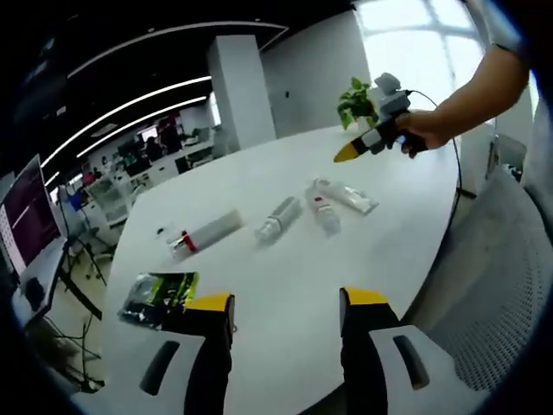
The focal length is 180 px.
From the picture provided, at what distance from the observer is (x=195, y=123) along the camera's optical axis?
174.02 inches

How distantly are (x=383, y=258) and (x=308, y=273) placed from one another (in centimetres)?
11.4

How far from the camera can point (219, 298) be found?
9.9 cm

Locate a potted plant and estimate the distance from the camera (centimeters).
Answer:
[354, 99], 85.7 centimeters

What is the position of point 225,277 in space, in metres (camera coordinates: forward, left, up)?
(0.261, 0.084, -0.109)

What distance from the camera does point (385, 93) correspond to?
225mm

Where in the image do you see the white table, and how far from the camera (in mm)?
[285,277], 245 mm

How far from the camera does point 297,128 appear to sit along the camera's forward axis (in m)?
3.31

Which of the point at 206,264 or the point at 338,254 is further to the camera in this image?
the point at 206,264

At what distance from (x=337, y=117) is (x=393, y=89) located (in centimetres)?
273.6

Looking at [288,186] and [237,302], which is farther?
[288,186]

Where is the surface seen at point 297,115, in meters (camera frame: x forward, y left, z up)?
(3.161, -0.335, 1.747)

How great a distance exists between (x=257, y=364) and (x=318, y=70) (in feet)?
10.82

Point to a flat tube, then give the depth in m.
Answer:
(352,197), 0.365 m

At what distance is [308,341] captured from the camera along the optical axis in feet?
0.52

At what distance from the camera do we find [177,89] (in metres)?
3.69

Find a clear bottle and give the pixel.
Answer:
(278, 219)

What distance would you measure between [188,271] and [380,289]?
0.30 meters

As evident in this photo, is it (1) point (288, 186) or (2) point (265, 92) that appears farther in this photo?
(2) point (265, 92)

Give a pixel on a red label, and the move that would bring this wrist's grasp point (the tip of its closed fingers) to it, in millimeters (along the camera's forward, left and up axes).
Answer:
(319,199), offset (229, -79, 67)

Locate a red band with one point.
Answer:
[188, 242]

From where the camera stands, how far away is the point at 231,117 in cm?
261.4

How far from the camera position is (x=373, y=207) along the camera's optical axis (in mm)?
348
